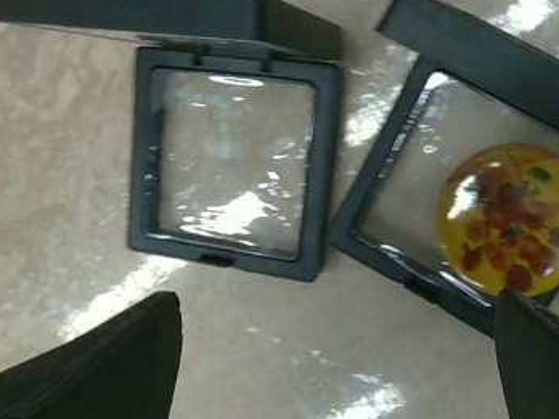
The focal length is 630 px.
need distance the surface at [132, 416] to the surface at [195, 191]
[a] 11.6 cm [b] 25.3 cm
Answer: [a] 11.6 cm
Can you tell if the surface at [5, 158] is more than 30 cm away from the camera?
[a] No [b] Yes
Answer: [a] No
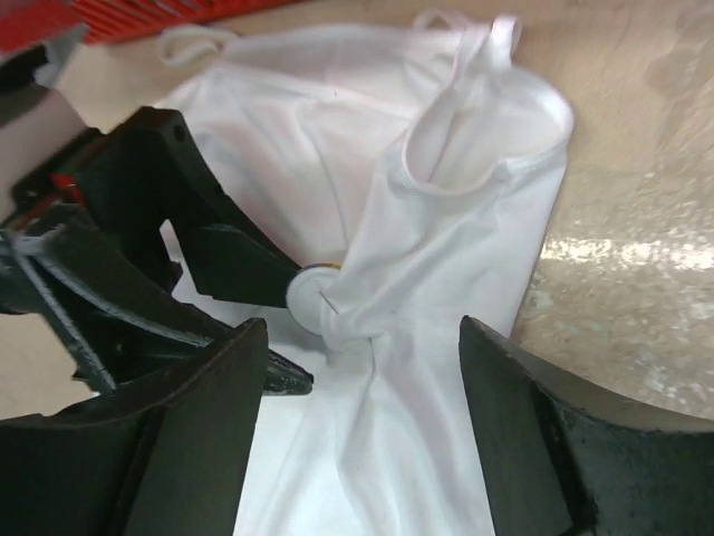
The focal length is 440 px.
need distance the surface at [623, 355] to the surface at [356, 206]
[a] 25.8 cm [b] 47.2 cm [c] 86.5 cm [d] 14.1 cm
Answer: [d] 14.1 cm
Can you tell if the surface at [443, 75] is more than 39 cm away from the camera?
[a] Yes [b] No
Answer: [b] No
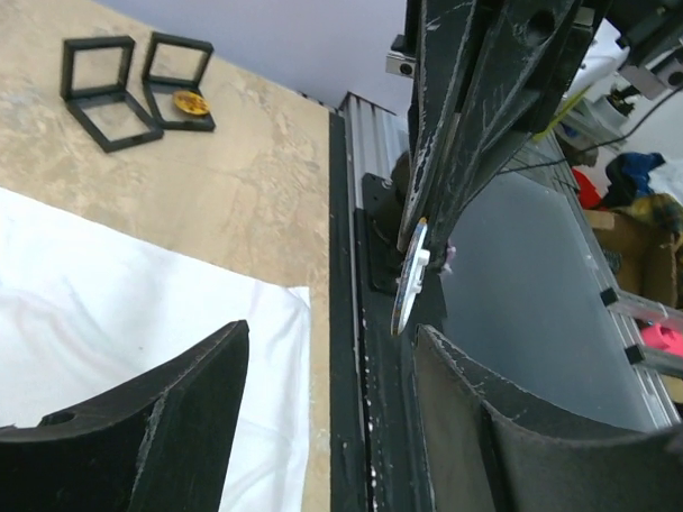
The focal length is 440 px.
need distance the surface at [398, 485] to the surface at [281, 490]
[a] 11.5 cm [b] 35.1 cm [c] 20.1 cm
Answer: [a] 11.5 cm
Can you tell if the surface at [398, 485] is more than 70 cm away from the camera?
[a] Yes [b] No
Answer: [b] No
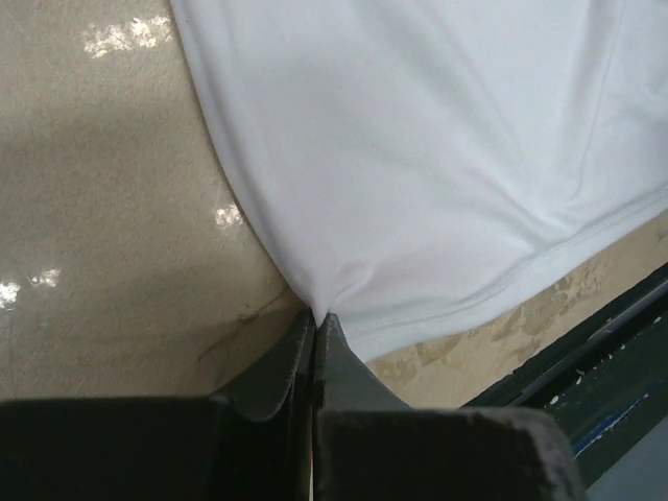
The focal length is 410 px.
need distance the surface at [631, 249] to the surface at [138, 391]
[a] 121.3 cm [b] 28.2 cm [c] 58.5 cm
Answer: [b] 28.2 cm
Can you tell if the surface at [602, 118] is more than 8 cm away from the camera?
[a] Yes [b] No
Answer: [a] Yes
